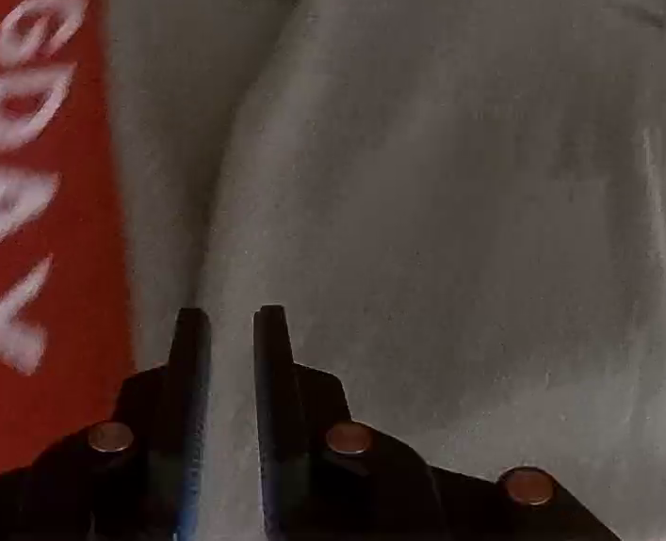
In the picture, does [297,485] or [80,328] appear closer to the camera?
[297,485]

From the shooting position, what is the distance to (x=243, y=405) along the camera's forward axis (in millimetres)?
163

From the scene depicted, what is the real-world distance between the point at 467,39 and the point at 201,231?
0.14 m

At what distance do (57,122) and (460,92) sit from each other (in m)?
0.16

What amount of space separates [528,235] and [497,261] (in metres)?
0.02

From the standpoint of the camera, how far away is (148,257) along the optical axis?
169 mm

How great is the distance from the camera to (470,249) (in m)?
0.21

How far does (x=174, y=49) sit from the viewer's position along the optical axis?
0.18m

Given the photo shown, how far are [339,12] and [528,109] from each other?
90 millimetres

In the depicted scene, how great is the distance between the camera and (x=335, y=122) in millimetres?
202

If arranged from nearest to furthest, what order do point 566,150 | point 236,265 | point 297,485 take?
point 297,485, point 236,265, point 566,150

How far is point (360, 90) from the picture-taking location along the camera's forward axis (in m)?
0.21

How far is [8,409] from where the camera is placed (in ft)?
0.62

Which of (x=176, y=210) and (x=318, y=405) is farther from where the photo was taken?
(x=176, y=210)

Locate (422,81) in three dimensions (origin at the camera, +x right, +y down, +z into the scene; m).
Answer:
(0.037, -0.073, 0.219)

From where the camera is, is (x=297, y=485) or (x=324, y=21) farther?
(x=324, y=21)

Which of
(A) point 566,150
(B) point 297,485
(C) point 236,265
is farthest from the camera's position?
(A) point 566,150

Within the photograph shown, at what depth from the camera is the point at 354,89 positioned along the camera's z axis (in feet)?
0.68

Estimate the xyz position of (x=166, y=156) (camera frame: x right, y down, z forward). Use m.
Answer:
(-0.052, -0.035, 0.174)

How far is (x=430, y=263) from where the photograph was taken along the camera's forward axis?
0.669 feet

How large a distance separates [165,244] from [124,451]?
0.10 m

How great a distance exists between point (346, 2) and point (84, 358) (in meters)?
0.17

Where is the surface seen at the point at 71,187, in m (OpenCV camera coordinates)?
(-0.099, -0.030, 0.204)
